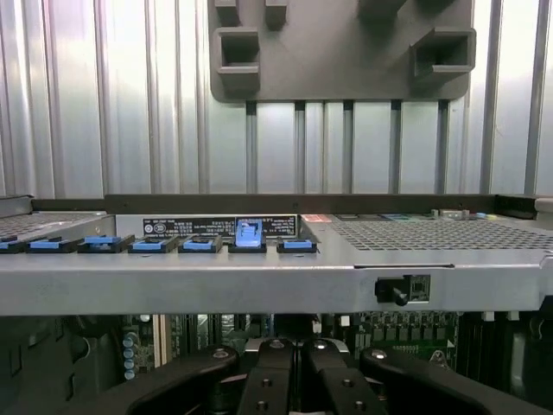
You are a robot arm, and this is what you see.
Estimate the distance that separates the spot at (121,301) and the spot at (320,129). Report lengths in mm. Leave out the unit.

211

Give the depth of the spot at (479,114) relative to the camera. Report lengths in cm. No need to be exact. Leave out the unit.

28

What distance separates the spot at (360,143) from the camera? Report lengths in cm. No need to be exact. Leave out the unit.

28

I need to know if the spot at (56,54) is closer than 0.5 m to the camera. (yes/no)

Yes.

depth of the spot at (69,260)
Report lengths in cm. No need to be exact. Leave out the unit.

12

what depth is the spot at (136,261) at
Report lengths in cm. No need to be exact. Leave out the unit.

12

